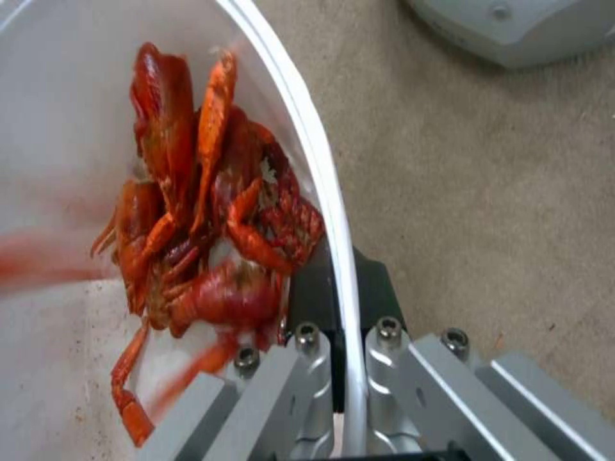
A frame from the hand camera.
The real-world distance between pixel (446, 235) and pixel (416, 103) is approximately 23 cm.
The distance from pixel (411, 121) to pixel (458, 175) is 14 cm.
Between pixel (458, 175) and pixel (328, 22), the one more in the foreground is pixel (458, 175).
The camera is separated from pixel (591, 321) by 55 cm.
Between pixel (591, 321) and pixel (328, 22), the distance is 73 cm.
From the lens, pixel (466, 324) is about 65 cm away.
